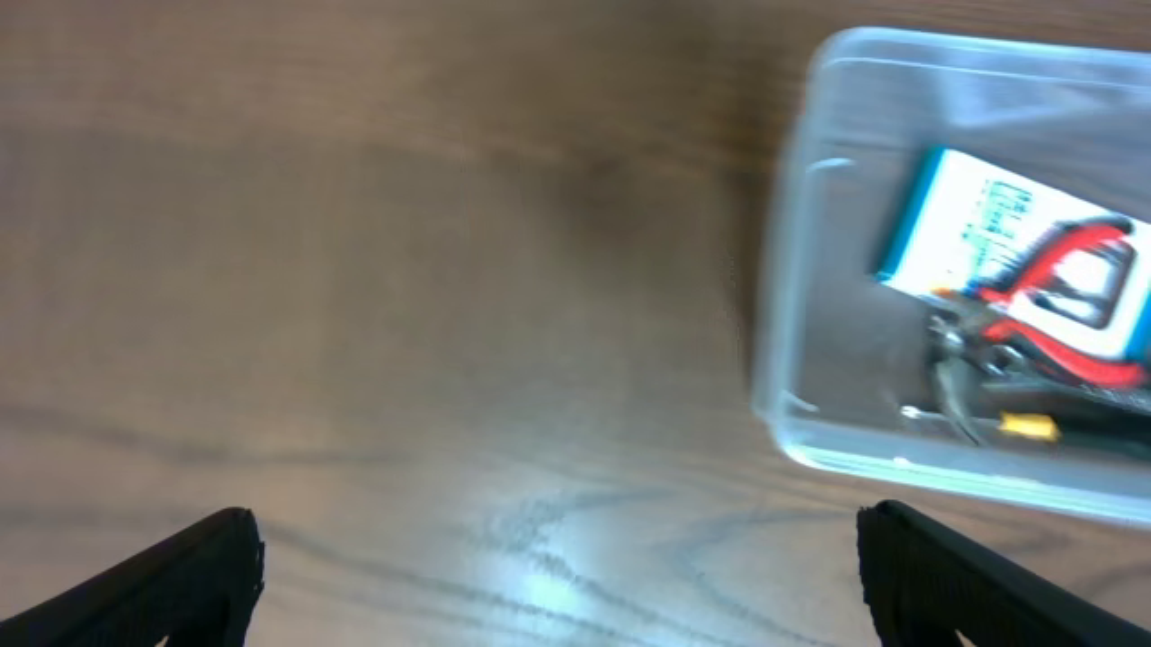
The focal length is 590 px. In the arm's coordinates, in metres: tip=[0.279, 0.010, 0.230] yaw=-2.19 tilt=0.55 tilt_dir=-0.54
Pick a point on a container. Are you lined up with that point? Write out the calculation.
Container: pixel (1036, 106)
Spot straight below the gripper: (597, 422)
Offset right in the image ~ 0.233 m
Offset up in the image ~ 0.174 m
Image right, in the arm's axes = (cos(yaw), sin(yaw)) = (cos(-2.19), sin(-2.19)) = (-0.580, -0.814)
Image up, in the arm's axes = (-sin(yaw), cos(yaw)) = (0.814, -0.580)
Move = offset right * image right + offset up * image up = 0.233 * (-0.580, -0.814) + 0.174 * (0.814, -0.580) = (0.006, -0.291) m
New position = tip + move = (0.279, 0.010) + (0.006, -0.291) = (0.285, -0.281) m
Distance to move = sqrt(0.006**2 + (-0.291)**2) = 0.291 m
Lined up (within 0.02 m)? 0.291 >= 0.02, so no
